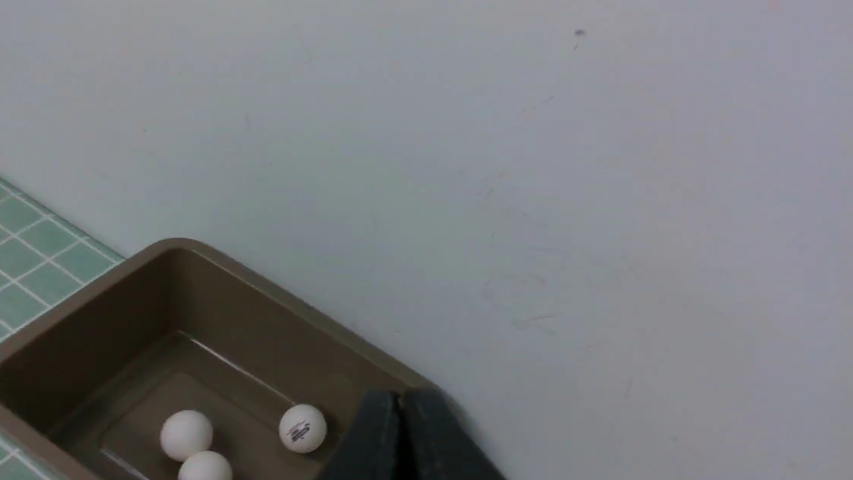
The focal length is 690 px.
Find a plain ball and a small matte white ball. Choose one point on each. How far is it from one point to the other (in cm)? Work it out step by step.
Plain ball: pixel (207, 471), depth ≈ 52.9 cm
Small matte white ball: pixel (186, 430), depth ≈ 54.9 cm
Gap across the image ≈ 3.4 cm
Depth gap = 54.9 - 52.9 = 2.0 cm
Distance = √(gap across the image² + depth gap²) = √(3.4² + 2.0²) = 3.9 cm
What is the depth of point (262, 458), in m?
0.590
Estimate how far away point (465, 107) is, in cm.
43.4
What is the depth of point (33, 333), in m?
0.521
